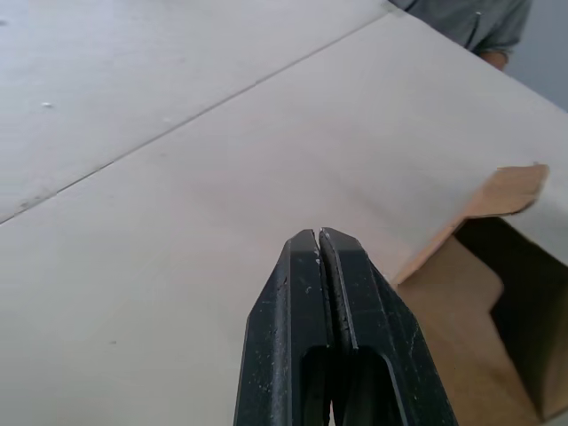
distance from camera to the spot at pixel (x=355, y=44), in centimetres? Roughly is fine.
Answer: Roughly 42 cm.
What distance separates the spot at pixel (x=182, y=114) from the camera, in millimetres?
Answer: The camera is 258 mm from the spot at pixel (x=182, y=114).
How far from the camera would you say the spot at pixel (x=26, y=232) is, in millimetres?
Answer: Close to 171 mm.
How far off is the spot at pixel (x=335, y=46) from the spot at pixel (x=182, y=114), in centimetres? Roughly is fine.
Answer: Close to 23 cm.
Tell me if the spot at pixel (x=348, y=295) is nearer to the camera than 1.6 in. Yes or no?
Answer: no
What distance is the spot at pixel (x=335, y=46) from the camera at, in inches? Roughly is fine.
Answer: The depth is 16 in.
